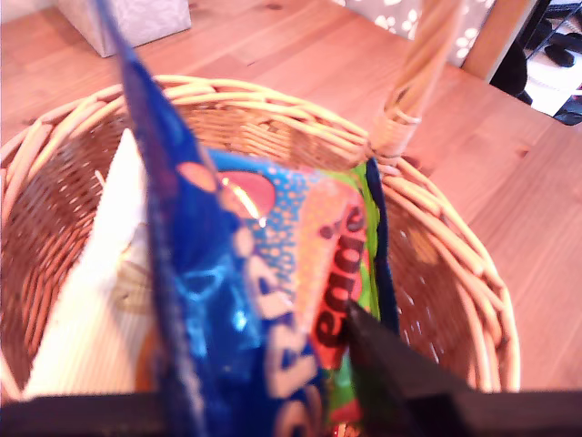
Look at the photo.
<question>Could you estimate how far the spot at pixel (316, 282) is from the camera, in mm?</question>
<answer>That's 105mm.</answer>
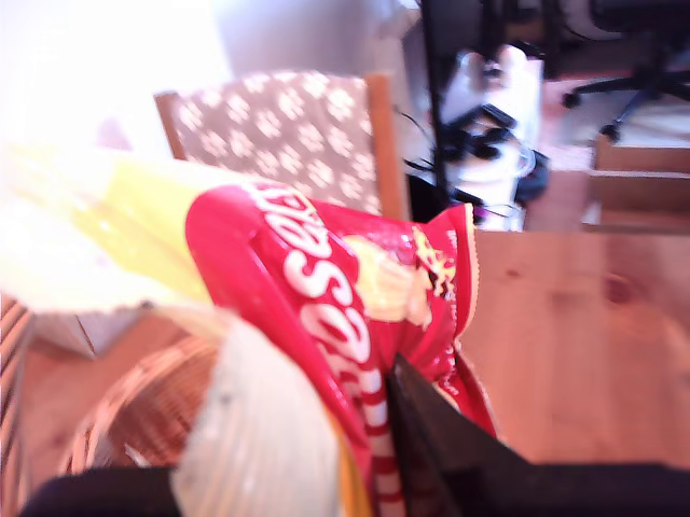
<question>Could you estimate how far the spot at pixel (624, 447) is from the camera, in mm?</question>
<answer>That's 336mm.</answer>
